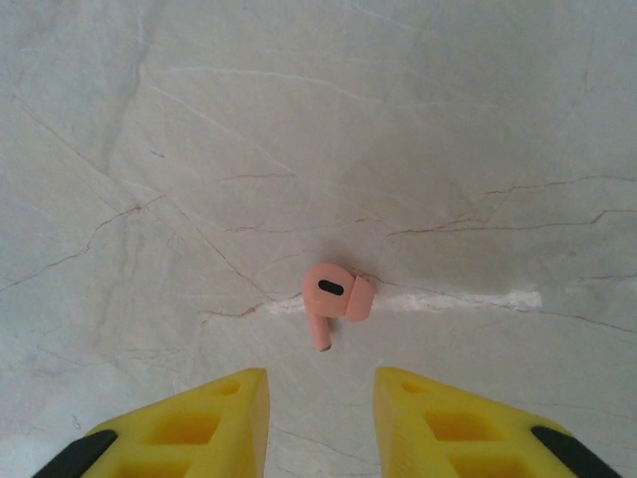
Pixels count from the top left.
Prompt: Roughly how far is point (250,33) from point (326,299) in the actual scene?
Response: Best guess: 7.5 centimeters.

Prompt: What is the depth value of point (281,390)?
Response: 15.2 centimeters from the camera.

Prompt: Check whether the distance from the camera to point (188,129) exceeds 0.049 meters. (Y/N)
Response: Y

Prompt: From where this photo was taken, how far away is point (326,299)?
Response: 11.5 centimeters.

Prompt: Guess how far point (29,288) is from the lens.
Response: Close to 18.1 centimeters.

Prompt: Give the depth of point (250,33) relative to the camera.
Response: 10.1 centimeters or so.

